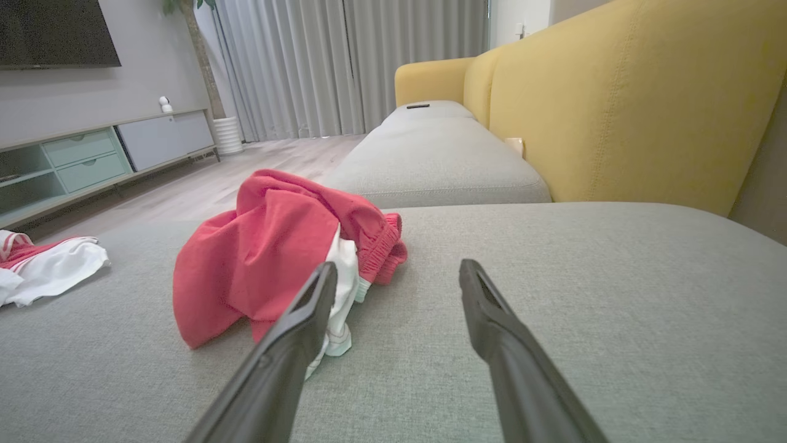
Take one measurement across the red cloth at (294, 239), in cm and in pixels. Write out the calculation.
Real size ~ 15.8 cm
Edges: (173, 293), (372, 205)
Size in pixels = sqrt((372 - 173)**2 + (293 - 205)**2) = 218 px
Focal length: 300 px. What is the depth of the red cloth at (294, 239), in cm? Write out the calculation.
Distance from the camera = focal length * real size / size in pixels = 300 * 15.8 / 218 = 21.7 cm
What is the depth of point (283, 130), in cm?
385.0
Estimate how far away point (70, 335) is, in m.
0.268
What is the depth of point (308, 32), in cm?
330.6
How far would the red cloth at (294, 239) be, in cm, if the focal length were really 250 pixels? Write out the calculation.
Distance from the camera = focal length * real size / size in pixels = 250 * 15.8 / 218 = 18.1 cm
